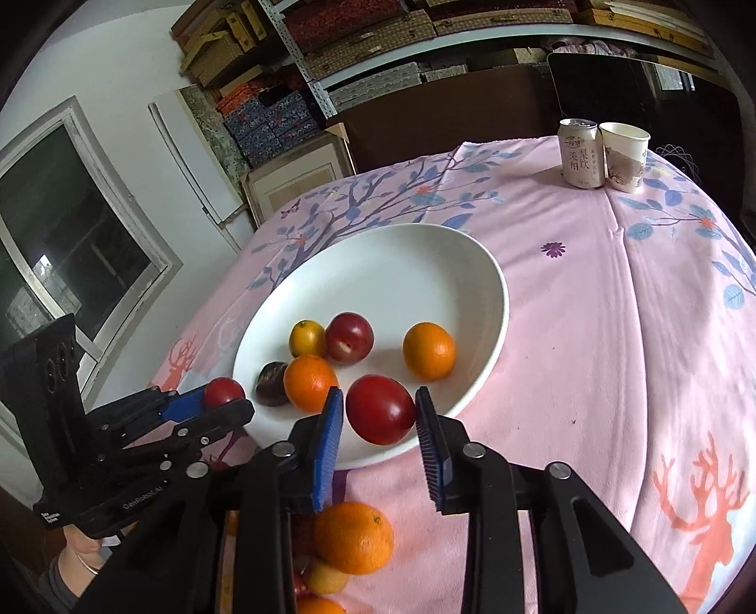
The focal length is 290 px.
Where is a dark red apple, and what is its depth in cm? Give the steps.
Position in the image: (350, 337)
Edge pixels: (349, 312), (349, 364)
Apparent size = 364 − 312 = 52 px
Real size ≈ 4.1 cm
Distance from the camera = focal length × real size ÷ apparent size = 290 × 4.1 ÷ 52 = 22.9 cm
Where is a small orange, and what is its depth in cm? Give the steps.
Position in the image: (429, 348)
Edge pixels: (429, 322), (429, 380)
Apparent size = 380 − 322 = 58 px
Real size ≈ 3.8 cm
Distance from the camera = focal length × real size ÷ apparent size = 290 × 3.8 ÷ 58 = 19.0 cm
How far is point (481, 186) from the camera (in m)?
0.373
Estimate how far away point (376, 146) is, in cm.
103.6
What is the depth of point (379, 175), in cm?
53.4
